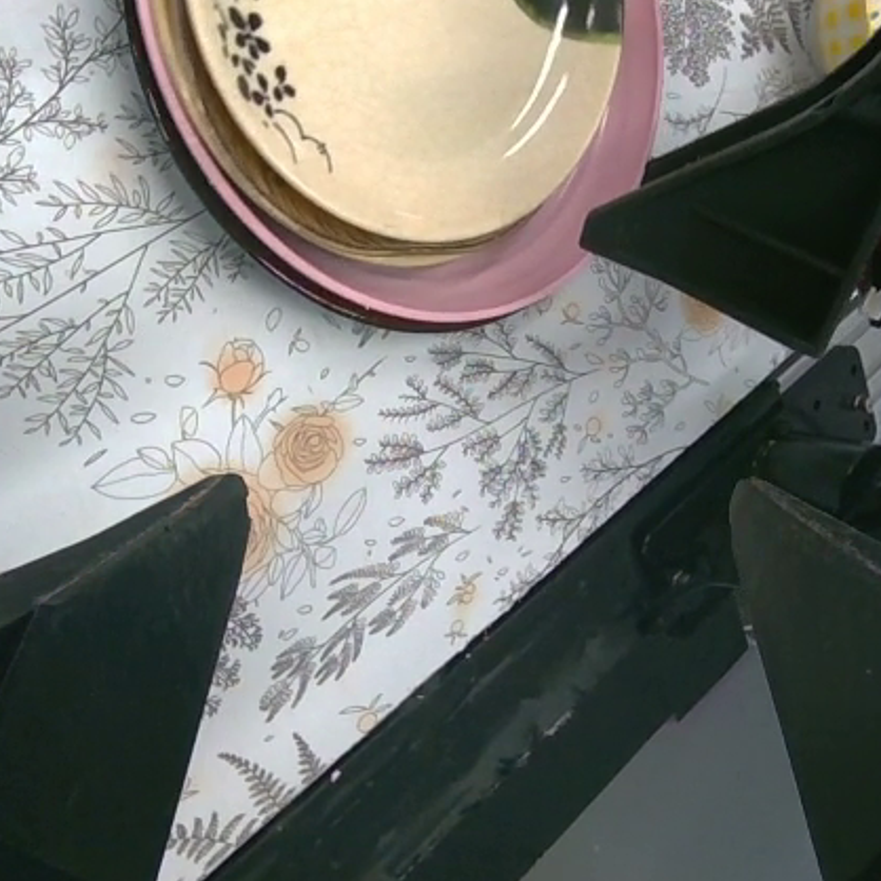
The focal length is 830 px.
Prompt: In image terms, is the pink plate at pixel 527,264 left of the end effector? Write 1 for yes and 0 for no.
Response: 0

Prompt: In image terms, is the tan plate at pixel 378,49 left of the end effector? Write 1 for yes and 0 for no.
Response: 1

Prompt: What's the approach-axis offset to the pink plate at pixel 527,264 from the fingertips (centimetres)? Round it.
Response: Still 15 centimetres.

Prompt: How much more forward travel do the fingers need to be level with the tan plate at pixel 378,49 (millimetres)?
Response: About 166 millimetres.

